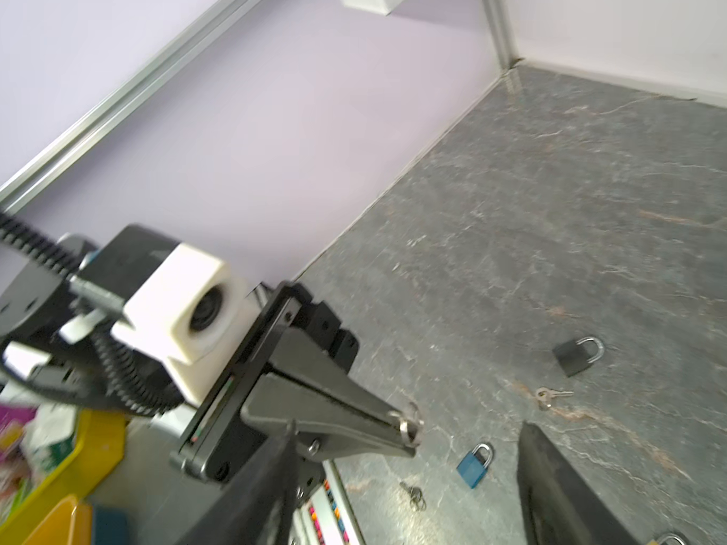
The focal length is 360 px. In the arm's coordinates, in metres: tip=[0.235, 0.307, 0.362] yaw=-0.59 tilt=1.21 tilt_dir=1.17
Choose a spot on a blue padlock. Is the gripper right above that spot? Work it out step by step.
Blue padlock: at (473, 464)
Going straight down, the gripper lands at: (570, 526)
Offset right in the picture ≈ -0.085 m
Offset up in the picture ≈ 0.054 m
Picture right, in the arm's axes = (cos(yaw), sin(yaw)) = (cos(-0.59), sin(-0.59)) = (0.831, -0.556)
Picture up, in the arm's axes = (-sin(yaw), cos(yaw)) = (0.556, 0.831)
Move = offset right * picture right + offset up * picture up = -0.085 * (0.831, -0.556) + 0.054 * (0.556, 0.831) = (-0.041, 0.092) m
Target = tip + move = (0.235, 0.307) + (-0.041, 0.092) = (0.194, 0.399) m
Length of the move = sqrt((-0.041)^2 + 0.092^2) = 0.101 m
Lined up (within 0.02 m)? 0.101 >= 0.02, so no
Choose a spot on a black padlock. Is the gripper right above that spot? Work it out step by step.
Black padlock: at (577, 354)
Going straight down, the gripper lands at: (570, 526)
Offset right in the picture ≈ 0.050 m
Offset up in the picture ≈ 0.144 m
Picture right, in the arm's axes = (cos(yaw), sin(yaw)) = (cos(-0.59), sin(-0.59)) = (0.831, -0.556)
Picture up, in the arm's axes = (-sin(yaw), cos(yaw)) = (0.556, 0.831)
Move = offset right * picture right + offset up * picture up = 0.050 * (0.831, -0.556) + 0.144 * (0.556, 0.831) = (0.122, 0.092) m
Target = tip + move = (0.235, 0.307) + (0.122, 0.092) = (0.357, 0.399) m
Length of the move = sqrt(0.122^2 + 0.092^2) = 0.153 m
Lined up (within 0.02 m)? 0.153 >= 0.02, so no
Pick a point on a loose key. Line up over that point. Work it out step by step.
Loose key: at (551, 395)
Going straight down, the gripper lands at: (570, 526)
Offset right in the picture ≈ 0.011 m, after correcting for the viewing angle (in raw pixels, the point is left of the landing spot)
Offset up in the picture ≈ 0.111 m
Picture right, in the arm's axes = (cos(yaw), sin(yaw)) = (cos(-0.59), sin(-0.59)) = (0.831, -0.556)
Picture up, in the arm's axes = (-sin(yaw), cos(yaw)) = (0.556, 0.831)
Move = offset right * picture right + offset up * picture up = 0.011 * (0.831, -0.556) + 0.111 * (0.556, 0.831) = (0.071, 0.086) m
Target = tip + move = (0.235, 0.307) + (0.071, 0.086) = (0.306, 0.393) m
Length of the move = sqrt(0.071^2 + 0.086^2) = 0.112 m
Lined up before moving (within 0.02 m)? 0.112 >= 0.02, so no
